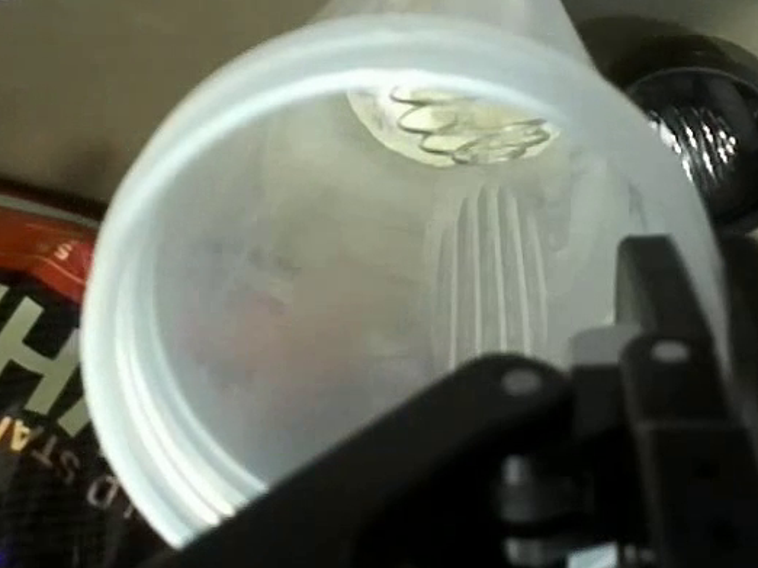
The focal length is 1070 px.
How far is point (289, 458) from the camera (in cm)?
18.4
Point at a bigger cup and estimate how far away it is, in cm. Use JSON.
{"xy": [291, 315], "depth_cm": 21.1}
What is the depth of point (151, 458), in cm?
17.0
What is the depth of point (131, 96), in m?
0.569
